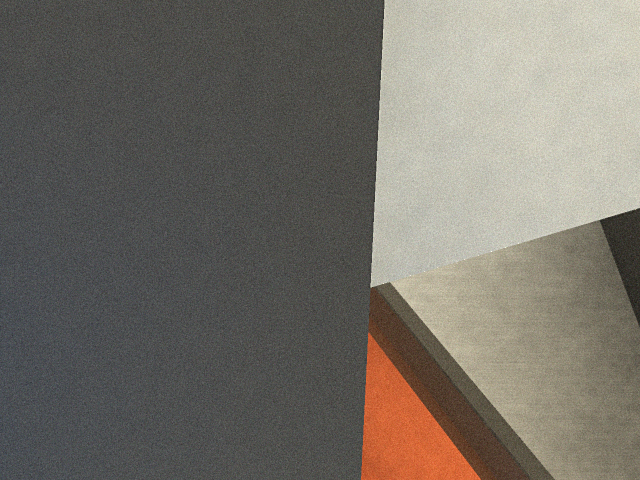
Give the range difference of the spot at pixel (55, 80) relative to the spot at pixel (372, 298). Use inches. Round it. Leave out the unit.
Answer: -16
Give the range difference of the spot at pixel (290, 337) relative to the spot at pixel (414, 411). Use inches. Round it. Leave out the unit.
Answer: -12
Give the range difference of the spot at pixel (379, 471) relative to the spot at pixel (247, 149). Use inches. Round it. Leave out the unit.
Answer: 17
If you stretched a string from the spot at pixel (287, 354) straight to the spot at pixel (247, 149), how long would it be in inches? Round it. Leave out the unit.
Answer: 3
